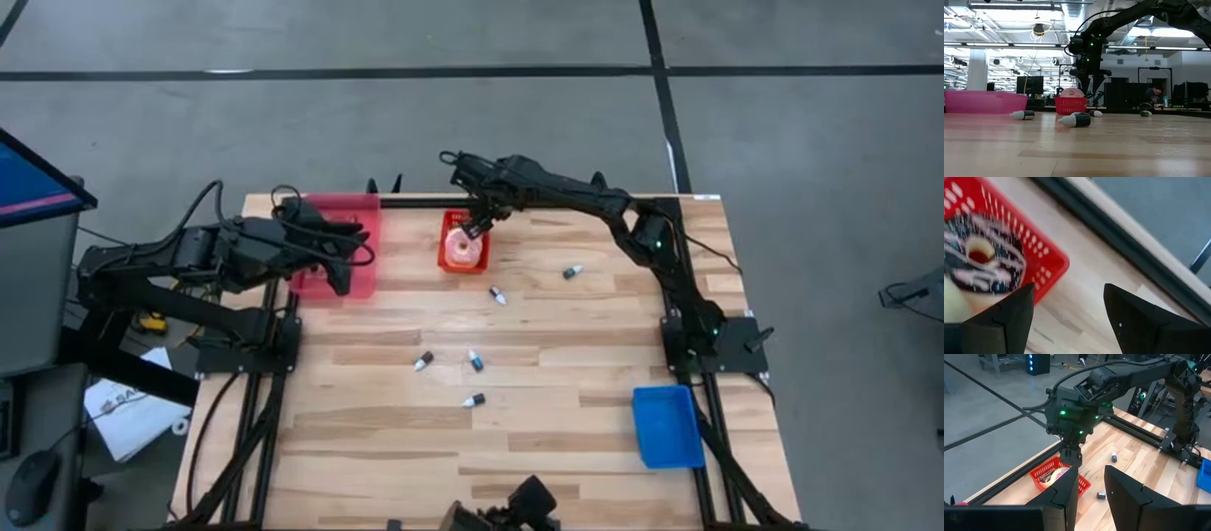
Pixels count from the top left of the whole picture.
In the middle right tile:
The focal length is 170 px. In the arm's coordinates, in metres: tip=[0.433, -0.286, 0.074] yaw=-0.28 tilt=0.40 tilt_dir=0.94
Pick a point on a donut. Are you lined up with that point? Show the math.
Donut: pixel (976, 260)
Going straight down, the gripper lands at: (1053, 279)
Error right in the image ≈ -0.065 m
Error up in the image ≈ 0.020 m
Image right, in the arm's axes = (cos(yaw), sin(yaw)) = (cos(-0.28), sin(-0.28)) = (0.961, -0.276)
Image up, in the arm's axes = (-sin(yaw), cos(yaw)) = (0.276, 0.961)
Move = error right · image right + error up · image up = -0.065 · (0.961, -0.276) + 0.020 · (0.276, 0.961) = (-0.057, 0.037) m
Goal = tip + move = (0.433, -0.286) + (-0.057, 0.037) = (0.376, -0.249) m
Length of the move = √((-0.057)² + 0.037²) = 0.068 m
Lined up (within 0.02 m)? 0.068 ≥ 0.02, so no
